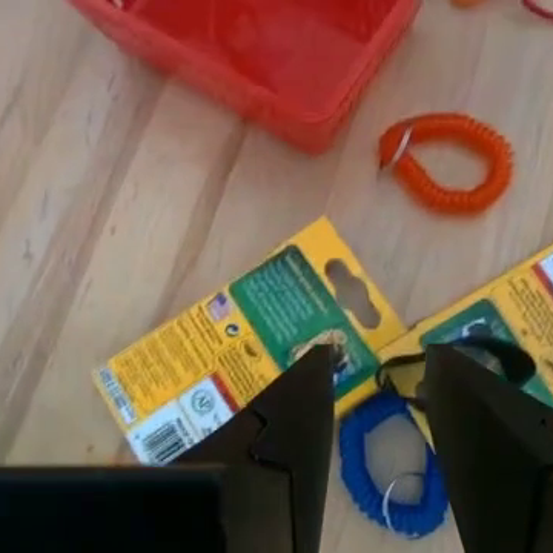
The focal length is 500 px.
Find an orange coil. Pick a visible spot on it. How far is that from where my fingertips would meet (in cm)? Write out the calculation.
Where the fingertips would meet: pixel (377, 364), depth ≈ 10.9 cm
Orange coil: pixel (452, 128), depth ≈ 22.2 cm
Ahead = object depth - fingertip depth = 22.2 - 10.9 = 11.3 cm
Right of the fingertips ≈ 4.4 cm
Down from the fingertips ≈ -8.6 cm
Straight-line distance = √(ahead² + right² + down²) = √(11.3² + 4.4² + (-8.6)²) = 14.9 cm
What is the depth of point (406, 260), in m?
0.21
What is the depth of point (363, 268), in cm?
21.4
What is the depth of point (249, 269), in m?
0.22
